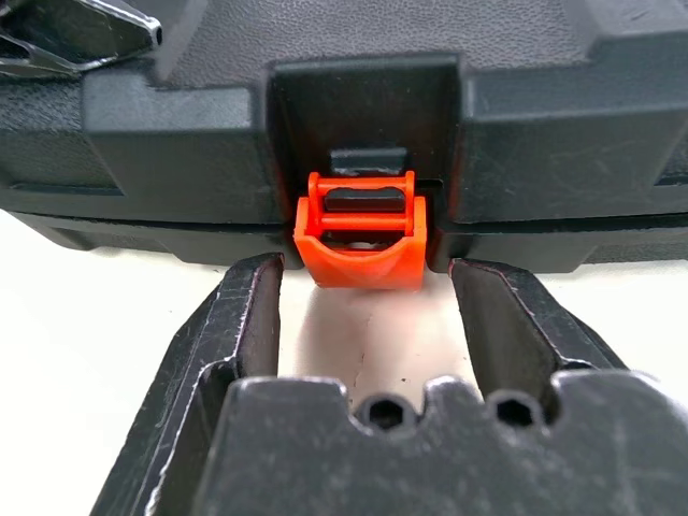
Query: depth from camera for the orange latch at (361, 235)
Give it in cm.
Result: 9.6 cm, roughly.
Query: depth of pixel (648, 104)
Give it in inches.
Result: Looks like 2.6 in.
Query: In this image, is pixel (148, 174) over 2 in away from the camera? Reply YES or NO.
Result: YES
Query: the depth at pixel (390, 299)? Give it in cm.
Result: 11.8 cm.
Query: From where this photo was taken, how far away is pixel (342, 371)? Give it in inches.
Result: Around 4.3 in.
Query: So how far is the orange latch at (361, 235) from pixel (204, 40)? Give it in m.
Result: Just about 0.051 m.
